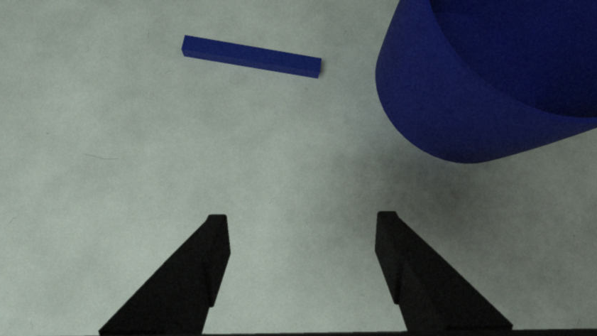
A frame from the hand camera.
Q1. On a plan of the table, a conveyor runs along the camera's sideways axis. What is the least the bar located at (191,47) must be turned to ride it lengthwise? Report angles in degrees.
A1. 7

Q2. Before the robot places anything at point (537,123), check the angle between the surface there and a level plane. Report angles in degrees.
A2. 89

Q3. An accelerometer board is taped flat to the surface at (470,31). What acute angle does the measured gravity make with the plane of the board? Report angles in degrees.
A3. 90

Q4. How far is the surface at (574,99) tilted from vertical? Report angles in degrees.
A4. 5

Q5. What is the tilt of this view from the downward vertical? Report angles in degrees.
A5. 17

